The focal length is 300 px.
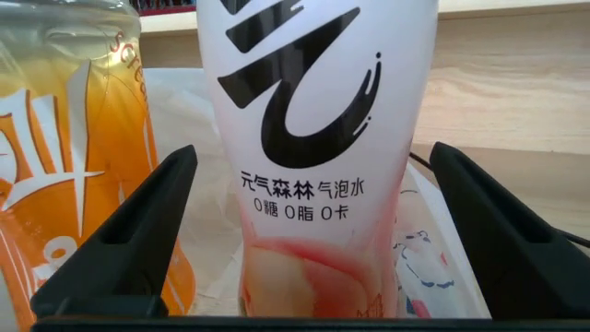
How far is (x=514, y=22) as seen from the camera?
331mm

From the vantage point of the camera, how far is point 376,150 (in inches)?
2.88

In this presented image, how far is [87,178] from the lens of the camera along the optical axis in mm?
100

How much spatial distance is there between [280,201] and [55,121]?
7.3cm

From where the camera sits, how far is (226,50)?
0.218 ft

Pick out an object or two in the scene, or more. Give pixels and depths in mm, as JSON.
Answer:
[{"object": "orange bottle", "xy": [75, 184], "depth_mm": 99}, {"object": "white bottle", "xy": [313, 158], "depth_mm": 72}]

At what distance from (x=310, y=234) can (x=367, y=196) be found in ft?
0.06

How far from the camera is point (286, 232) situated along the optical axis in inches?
3.27

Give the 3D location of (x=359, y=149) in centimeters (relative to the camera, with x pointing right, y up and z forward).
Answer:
(1.6, 0.4, 7.2)

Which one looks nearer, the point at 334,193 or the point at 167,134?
the point at 334,193

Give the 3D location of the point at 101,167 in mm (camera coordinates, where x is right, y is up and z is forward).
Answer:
(-66, -1, 103)

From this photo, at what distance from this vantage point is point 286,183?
2.99 inches

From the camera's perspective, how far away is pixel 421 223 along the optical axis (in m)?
0.15

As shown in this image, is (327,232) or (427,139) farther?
(427,139)

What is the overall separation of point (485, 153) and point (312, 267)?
1.252ft

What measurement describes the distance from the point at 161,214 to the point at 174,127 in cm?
14.7

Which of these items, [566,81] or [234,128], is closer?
[234,128]

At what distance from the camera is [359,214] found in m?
0.08
